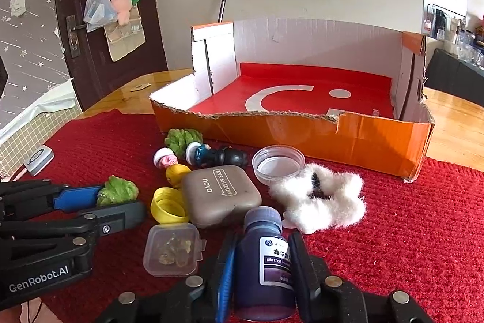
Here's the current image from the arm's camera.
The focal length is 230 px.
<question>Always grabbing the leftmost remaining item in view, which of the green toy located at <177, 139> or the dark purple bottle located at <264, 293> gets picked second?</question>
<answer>The dark purple bottle.</answer>
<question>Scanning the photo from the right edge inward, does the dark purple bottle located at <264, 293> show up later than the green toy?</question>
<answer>No.</answer>
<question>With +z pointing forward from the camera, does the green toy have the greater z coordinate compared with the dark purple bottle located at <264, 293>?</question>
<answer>Yes.</answer>
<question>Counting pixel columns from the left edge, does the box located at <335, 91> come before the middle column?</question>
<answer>No.</answer>
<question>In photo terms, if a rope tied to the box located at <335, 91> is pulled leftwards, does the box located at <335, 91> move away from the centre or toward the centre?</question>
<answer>Toward the centre.</answer>
